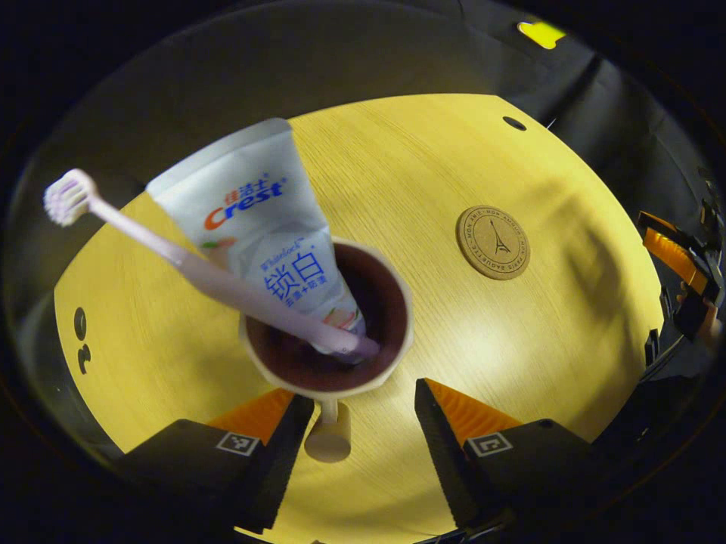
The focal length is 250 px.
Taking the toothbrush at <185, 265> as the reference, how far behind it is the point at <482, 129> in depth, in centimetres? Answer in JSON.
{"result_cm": 24.3}
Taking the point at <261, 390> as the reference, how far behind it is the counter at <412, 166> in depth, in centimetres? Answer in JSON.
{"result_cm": 8.5}
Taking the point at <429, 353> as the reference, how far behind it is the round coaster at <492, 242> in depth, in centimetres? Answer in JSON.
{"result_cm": 3.9}
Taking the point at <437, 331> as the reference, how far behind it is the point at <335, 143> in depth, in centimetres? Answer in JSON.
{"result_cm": 6.1}
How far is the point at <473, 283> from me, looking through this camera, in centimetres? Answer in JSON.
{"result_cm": 20.5}
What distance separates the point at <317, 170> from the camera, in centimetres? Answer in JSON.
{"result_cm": 23.3}
